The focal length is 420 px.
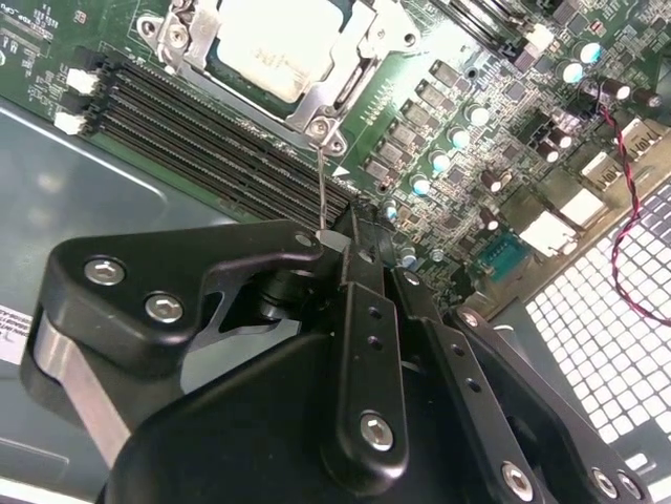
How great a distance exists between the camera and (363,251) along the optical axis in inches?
4.94

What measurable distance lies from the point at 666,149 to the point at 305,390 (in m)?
0.193

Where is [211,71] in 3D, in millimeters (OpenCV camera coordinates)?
(-53, -77, 179)

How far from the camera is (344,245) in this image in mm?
130

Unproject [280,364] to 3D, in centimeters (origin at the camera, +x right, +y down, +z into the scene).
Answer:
(-1.0, 2.1, 7.6)

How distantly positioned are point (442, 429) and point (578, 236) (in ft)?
0.514

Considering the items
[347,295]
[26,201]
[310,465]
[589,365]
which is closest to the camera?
[310,465]

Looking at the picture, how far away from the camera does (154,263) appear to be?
0.078 m

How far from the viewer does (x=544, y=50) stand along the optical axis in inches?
6.97

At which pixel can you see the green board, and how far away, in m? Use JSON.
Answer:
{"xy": [473, 74], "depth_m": 0.182}

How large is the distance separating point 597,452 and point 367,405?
5.4 cm

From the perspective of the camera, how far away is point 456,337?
99 mm

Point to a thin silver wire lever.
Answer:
(321,184)

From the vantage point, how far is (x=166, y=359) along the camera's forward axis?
0.222 feet

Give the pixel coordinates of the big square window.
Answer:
(347, 74)

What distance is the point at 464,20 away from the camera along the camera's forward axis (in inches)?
6.67

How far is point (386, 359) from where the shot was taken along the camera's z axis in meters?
0.079

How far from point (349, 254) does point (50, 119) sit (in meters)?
0.166

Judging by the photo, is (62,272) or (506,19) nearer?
(62,272)

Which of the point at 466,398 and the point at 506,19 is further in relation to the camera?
the point at 506,19
